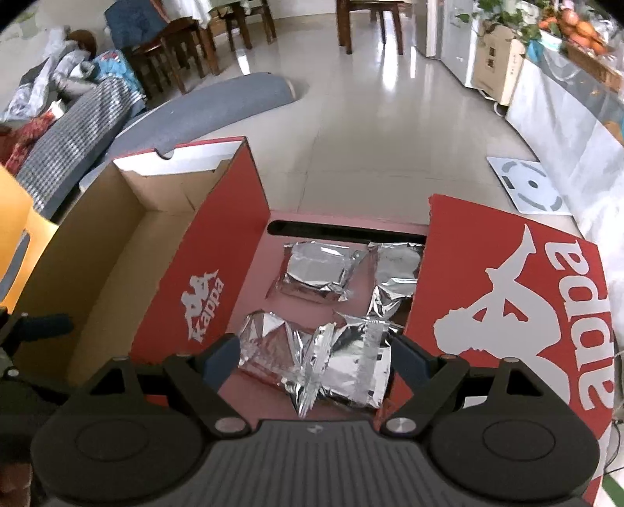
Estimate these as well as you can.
Is the lid at [507, 304] nearer the camera than the spot at [157, 342] is?

Nope.

Where along the depth axis is the spot at [345, 374], counting from the camera?

It's 218 millimetres away.

Find the depth of the spot at [236, 28].

Somewhere near 2010 millimetres.

